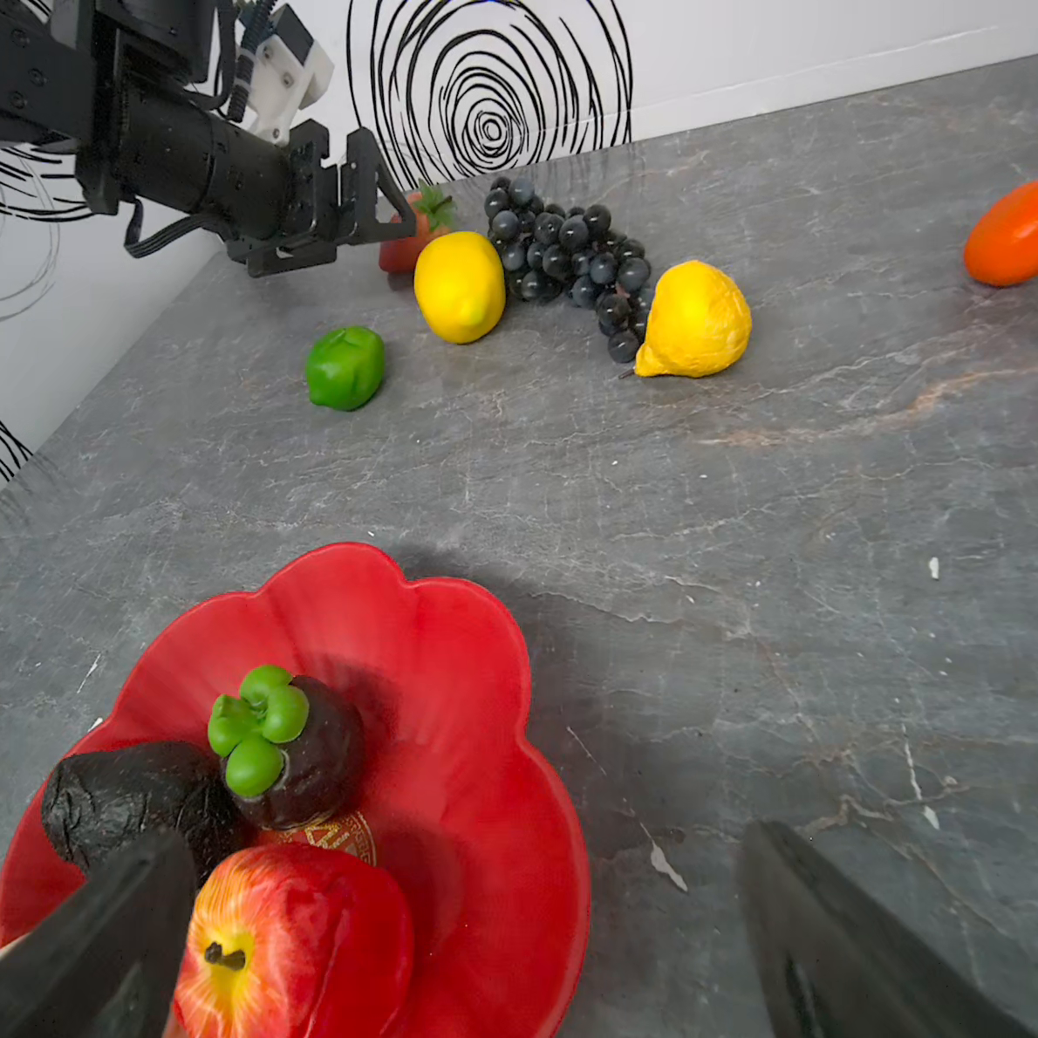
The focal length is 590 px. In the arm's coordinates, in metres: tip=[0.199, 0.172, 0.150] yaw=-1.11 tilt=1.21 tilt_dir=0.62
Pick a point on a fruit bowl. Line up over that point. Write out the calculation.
Fruit bowl: at (467, 809)
Where the gripper would land: (590, 935)
Offset right in the picture ~ -0.054 m
Offset up in the picture ~ 0.048 m
Picture right, in the arm's axes = (cos(yaw), sin(yaw)) = (cos(-1.11), sin(-1.11)) = (0.445, -0.896)
Picture up, in the arm's axes = (-sin(yaw), cos(yaw)) = (0.896, 0.445)
Move = offset right * picture right + offset up * picture up = -0.054 * (0.445, -0.896) + 0.048 * (0.896, 0.445) = (0.019, 0.070) m
Goal = tip + move = (0.199, 0.172) + (0.019, 0.070) = (0.218, 0.242) m
Length of the move = sqrt(0.019**2 + 0.070**2) = 0.073 m
Lined up already (within 0.02 m)? 0.073 >= 0.02, so no
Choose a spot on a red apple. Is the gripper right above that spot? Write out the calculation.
Red apple: at (298, 946)
Where the gripper would land: (590, 935)
Offset right in the picture ~ -0.082 m
Offset up in the picture ~ 0.001 m
Picture right, in the arm's axes = (cos(yaw), sin(yaw)) = (cos(-1.11), sin(-1.11)) = (0.445, -0.896)
Picture up, in the arm's axes = (-sin(yaw), cos(yaw)) = (0.896, 0.445)
Move = offset right * picture right + offset up * picture up = -0.082 * (0.445, -0.896) + 0.001 * (0.896, 0.445) = (-0.036, 0.074) m
Goal = tip + move = (0.199, 0.172) + (-0.036, 0.074) = (0.163, 0.246) m
Length of the move = sqrt((-0.036)**2 + 0.074**2) = 0.082 m
Lined up (within 0.02 m)? 0.082 >= 0.02, so no
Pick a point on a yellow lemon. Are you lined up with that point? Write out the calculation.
Yellow lemon: at (699, 314)
Where the gripper would land: (590, 935)
Offset right in the picture ~ 0.092 m
Offset up in the picture ~ 0.240 m
Picture right, in the arm's axes = (cos(yaw), sin(yaw)) = (cos(-1.11), sin(-1.11)) = (0.445, -0.896)
Picture up, in the arm's axes = (-sin(yaw), cos(yaw)) = (0.896, 0.445)
Move = offset right * picture right + offset up * picture up = 0.092 * (0.445, -0.896) + 0.240 * (0.896, 0.445) = (0.256, 0.024) m
Goal = tip + move = (0.199, 0.172) + (0.256, 0.024) = (0.455, 0.196) m
Length of the move = sqrt(0.256**2 + 0.024**2) = 0.257 m
Lined up (within 0.02 m)? 0.257 >= 0.02, so no
